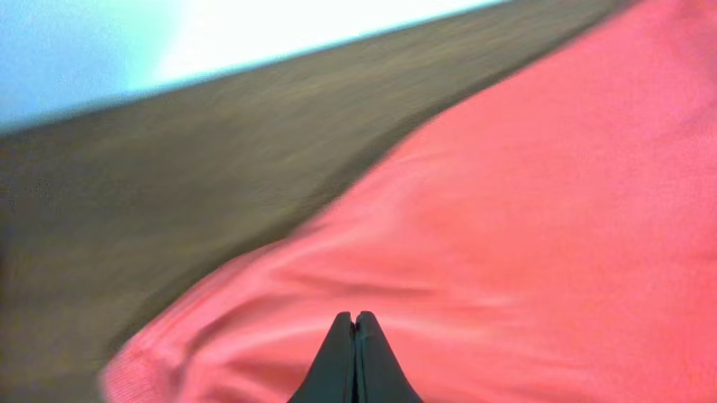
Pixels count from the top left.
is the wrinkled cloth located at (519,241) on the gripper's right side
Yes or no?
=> Yes
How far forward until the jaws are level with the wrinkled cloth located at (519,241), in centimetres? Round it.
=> 8
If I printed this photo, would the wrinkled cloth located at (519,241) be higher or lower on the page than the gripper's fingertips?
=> Higher
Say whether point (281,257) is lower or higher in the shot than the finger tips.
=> Higher
